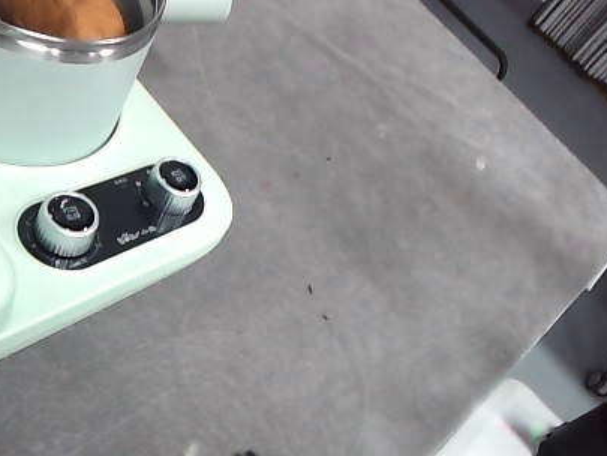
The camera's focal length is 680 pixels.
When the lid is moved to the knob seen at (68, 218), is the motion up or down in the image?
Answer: Down.
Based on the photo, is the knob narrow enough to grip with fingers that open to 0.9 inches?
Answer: No.
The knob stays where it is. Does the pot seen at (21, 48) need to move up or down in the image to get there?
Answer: Down.
